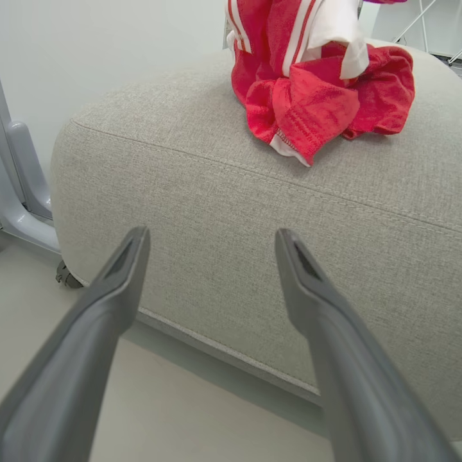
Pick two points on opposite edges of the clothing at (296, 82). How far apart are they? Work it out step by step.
Actual span: about 16.5 cm
Opposite edges: (232, 82), (412, 82)
Span in the image = 412 - 232 = 180 px
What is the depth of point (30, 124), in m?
0.577
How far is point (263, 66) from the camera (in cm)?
30.3
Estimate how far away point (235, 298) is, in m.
0.302
